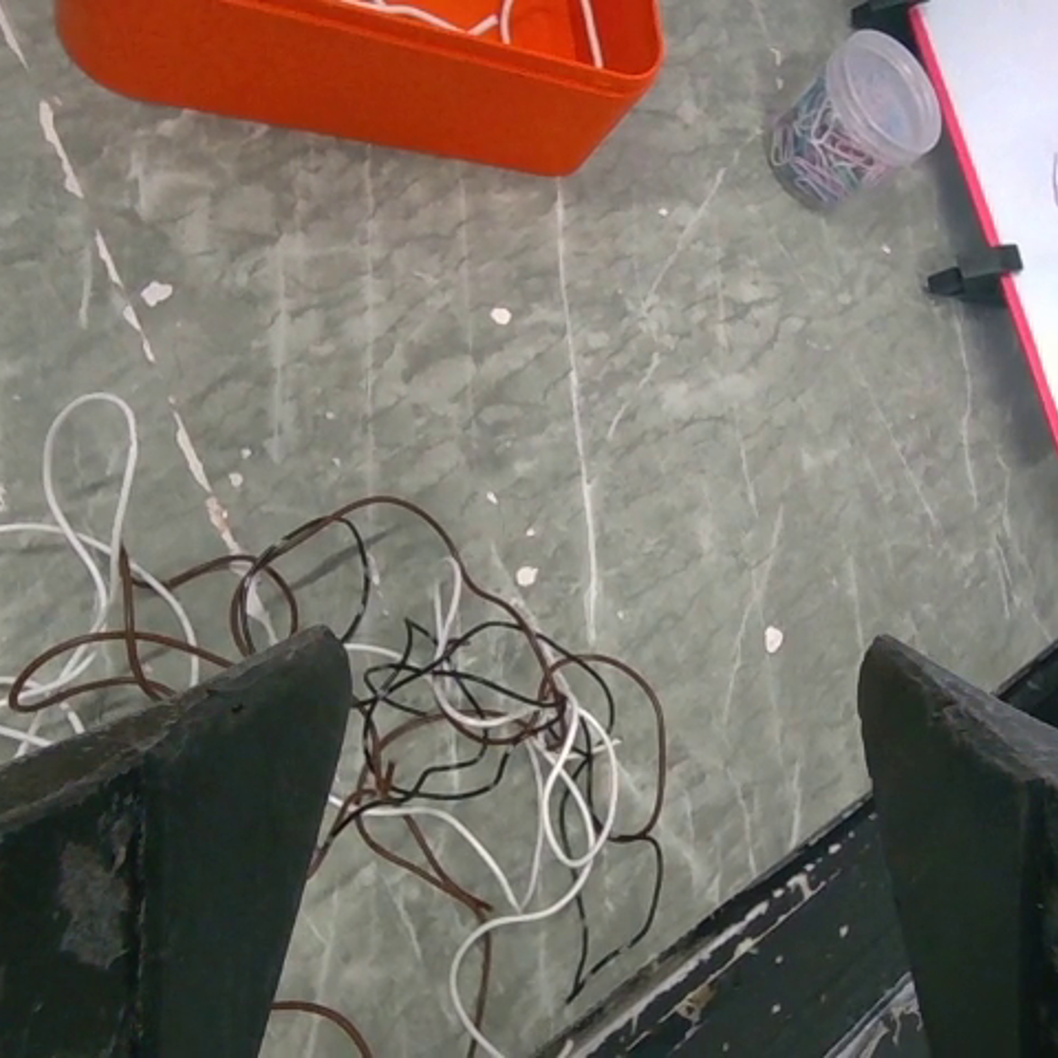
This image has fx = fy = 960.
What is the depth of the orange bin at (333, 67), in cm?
30.4
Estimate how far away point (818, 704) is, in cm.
37.9
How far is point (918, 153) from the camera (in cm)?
40.9
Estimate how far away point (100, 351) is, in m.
0.268
